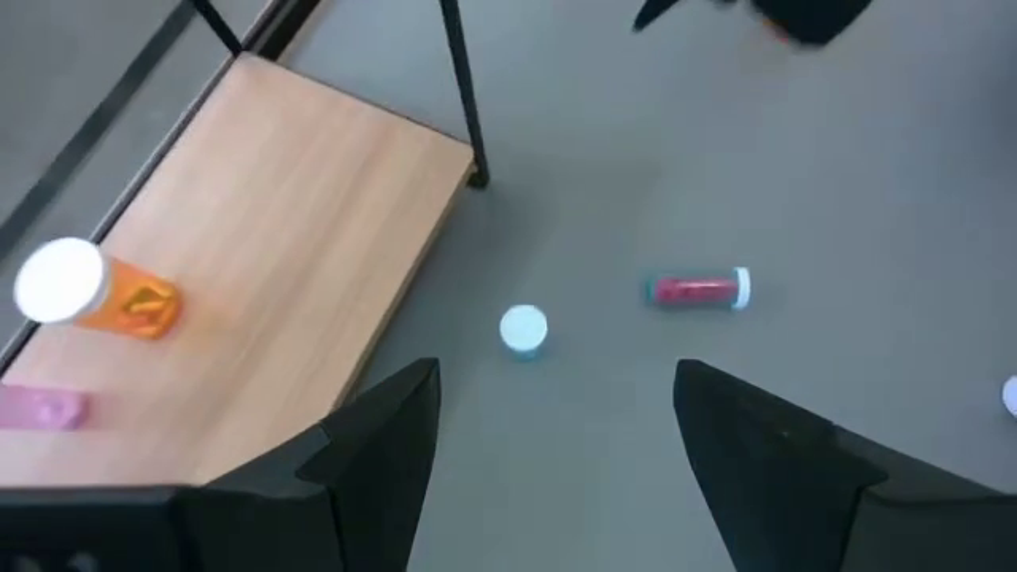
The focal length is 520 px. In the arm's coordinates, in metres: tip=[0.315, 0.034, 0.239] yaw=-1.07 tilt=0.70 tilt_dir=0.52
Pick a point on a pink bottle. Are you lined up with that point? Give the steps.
Pink bottle: at (38, 409)
Where the gripper would land if lowered vertically: (536, 446)
Error right in the image: about -0.275 m
Error up in the image: about 0.016 m
Image right, in the arm's axes = (cos(yaw), sin(yaw)) = (cos(-1.07), sin(-1.07)) = (0.480, -0.877)
Image up, in the arm's axes = (-sin(yaw), cos(yaw)) = (0.877, 0.480)
Move = error right * image right + error up * image up = -0.275 * (0.480, -0.877) + 0.016 * (0.877, 0.480) = (-0.118, 0.249) m
Goal = tip + move = (0.315, 0.034) + (-0.118, 0.249) = (0.197, 0.283) m
Distance to move = sqrt((-0.118)^2 + 0.249^2) = 0.276 m
Lined up (within 0.02 m)? 0.276 >= 0.02, so no
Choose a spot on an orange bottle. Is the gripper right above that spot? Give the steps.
Orange bottle: at (108, 297)
Where the gripper would land if lowered vertically: (536, 446)
Error right in the image: about -0.223 m
Error up in the image: about 0.068 m
Image right, in the arm's axes = (cos(yaw), sin(yaw)) = (cos(-1.07), sin(-1.07)) = (0.480, -0.877)
Image up, in the arm's axes = (-sin(yaw), cos(yaw)) = (0.877, 0.480)
Move = error right * image right + error up * image up = -0.223 * (0.480, -0.877) + 0.068 * (0.877, 0.480) = (-0.047, 0.228) m
Goal = tip + move = (0.315, 0.034) + (-0.047, 0.228) = (0.268, 0.262) m
Distance to move = sqrt((-0.047)^2 + 0.228^2) = 0.233 m
Lined up (within 0.02 m)? 0.233 >= 0.02, so no
